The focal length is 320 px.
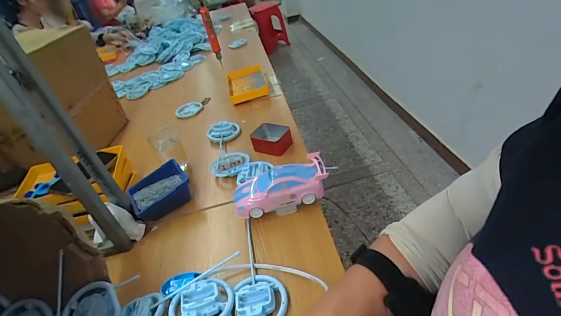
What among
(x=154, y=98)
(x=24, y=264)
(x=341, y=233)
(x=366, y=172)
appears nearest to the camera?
(x=24, y=264)

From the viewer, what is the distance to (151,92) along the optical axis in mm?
1196

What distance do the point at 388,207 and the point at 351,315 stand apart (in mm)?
1293

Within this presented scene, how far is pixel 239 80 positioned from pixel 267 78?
0.325 ft

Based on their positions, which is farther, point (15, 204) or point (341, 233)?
point (341, 233)

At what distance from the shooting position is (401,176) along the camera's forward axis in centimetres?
161.2

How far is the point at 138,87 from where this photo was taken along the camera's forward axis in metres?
1.26

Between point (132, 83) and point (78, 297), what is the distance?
962 millimetres

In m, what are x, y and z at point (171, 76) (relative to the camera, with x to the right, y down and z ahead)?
(-0.432, -0.321, 1.264)

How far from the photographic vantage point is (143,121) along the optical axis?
1.15 metres

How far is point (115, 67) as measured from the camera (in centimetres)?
147.9

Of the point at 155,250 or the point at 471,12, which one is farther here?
the point at 471,12

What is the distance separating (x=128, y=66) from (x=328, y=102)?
1090 mm

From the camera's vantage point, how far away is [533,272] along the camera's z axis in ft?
0.47

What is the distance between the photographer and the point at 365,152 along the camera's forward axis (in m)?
1.72

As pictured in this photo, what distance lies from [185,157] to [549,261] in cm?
80.3

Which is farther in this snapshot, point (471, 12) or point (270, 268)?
point (471, 12)

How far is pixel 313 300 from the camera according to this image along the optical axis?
508 millimetres

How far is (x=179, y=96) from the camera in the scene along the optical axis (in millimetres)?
1214

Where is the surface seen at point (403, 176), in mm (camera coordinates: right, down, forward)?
(619, 92, 1611)

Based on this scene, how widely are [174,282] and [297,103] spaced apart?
5.090 feet

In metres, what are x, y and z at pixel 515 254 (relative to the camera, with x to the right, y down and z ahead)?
(0.112, 0.046, 0.153)

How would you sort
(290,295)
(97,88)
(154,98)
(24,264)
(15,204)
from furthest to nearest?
(154,98) → (97,88) → (24,264) → (290,295) → (15,204)
